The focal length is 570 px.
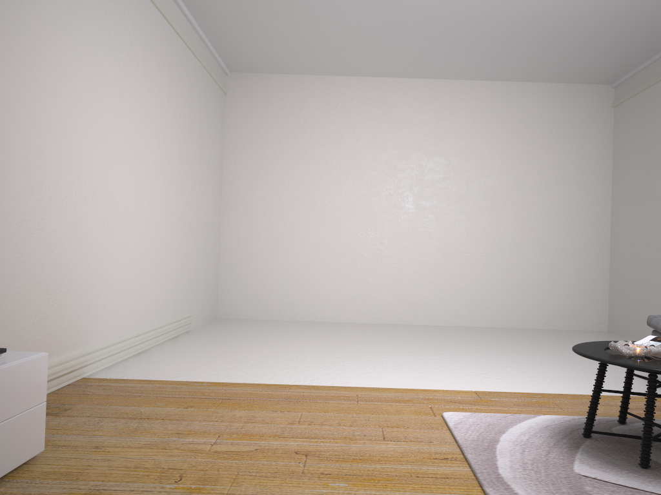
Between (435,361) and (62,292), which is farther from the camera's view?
(435,361)

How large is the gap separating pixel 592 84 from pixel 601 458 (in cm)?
618

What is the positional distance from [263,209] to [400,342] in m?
2.74

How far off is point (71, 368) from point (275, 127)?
4612 millimetres

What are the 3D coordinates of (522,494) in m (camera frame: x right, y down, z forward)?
(0.61, 0.89, 2.07)

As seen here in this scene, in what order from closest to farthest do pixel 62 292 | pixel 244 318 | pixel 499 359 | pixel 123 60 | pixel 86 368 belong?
pixel 62 292, pixel 86 368, pixel 123 60, pixel 499 359, pixel 244 318

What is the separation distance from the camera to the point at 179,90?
554 centimetres

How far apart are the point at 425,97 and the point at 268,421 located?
18.2 ft

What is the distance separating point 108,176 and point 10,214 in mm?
1176

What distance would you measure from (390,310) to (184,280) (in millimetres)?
2731

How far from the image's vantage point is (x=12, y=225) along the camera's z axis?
2924 mm

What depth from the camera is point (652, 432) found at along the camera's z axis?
7.82 ft

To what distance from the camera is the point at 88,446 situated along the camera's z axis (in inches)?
96.5

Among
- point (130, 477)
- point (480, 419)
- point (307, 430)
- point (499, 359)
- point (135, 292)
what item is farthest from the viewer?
point (499, 359)

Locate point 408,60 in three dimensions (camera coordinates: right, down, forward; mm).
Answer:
(658, -2233, 6788)

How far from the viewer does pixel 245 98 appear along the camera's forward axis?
7.47 metres

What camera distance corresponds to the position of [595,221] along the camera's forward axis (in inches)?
293

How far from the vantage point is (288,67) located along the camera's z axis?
722 cm

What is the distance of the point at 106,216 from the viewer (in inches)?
159

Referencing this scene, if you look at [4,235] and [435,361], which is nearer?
[4,235]

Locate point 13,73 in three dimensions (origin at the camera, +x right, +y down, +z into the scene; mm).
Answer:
(-1717, -883, 2892)

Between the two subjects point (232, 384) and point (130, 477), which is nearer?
point (130, 477)

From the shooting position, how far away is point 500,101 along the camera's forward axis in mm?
7460
